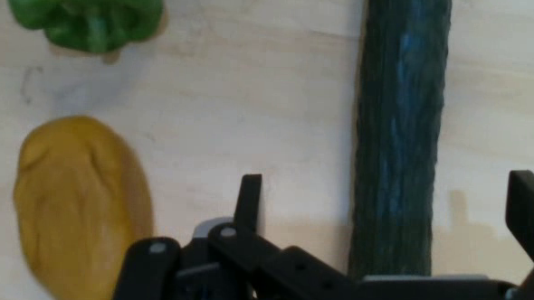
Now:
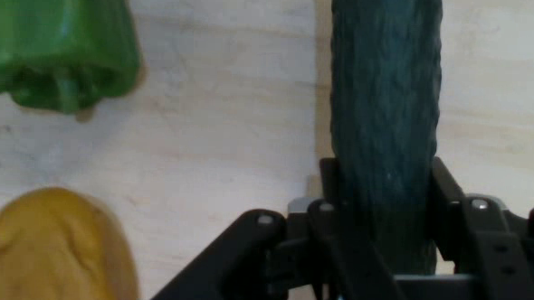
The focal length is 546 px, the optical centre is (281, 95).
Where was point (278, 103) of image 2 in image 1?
[289, 51]
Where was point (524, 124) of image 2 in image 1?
[520, 73]
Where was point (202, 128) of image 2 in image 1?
[217, 73]
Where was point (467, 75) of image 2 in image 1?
[468, 27]
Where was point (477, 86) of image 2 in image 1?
[477, 37]
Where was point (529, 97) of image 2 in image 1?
[526, 48]
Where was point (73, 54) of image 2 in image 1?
out of view
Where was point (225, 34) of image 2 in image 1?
out of view
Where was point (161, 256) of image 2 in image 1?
[175, 188]
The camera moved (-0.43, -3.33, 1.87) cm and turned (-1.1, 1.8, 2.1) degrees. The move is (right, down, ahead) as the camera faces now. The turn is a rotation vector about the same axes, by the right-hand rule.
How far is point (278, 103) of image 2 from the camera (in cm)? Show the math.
In image 1: (289, 51)
Lens distortion: small
With the camera's turn undone = (289, 51) rotated by (1.1, -1.8, -2.1) degrees = (270, 40)
Shift in y = 40 − 103 = -63 px
Pixels from centre = 40 − 95 = -55 px
Depth = (focal length × move down − pixels from centre × move ahead) ÷ shift = (546 × (-3.33) − (-55) × 1.87) ÷ (-63) = (-1818.18 − (-102.85)) ÷ (-63) = -1715.33 ÷ (-63) = 27.2 cm
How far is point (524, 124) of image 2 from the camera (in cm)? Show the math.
In image 1: (520, 73)
Lens distortion: small
With the camera's turn undone = (520, 73) rotated by (1.1, -1.8, -2.1) degrees = (499, 55)
Shift in y = 55 − 124 = -69 px
Pixels from centre = 55 − 95 = -40 px
Depth = (focal length × move down − pixels from centre × move ahead) ÷ shift = (546 × (-3.33) − (-40) × 1.87) ÷ (-69) = (-1818.18 − (-74.8)) ÷ (-69) = -1743.38 ÷ (-69) = 25.3 cm
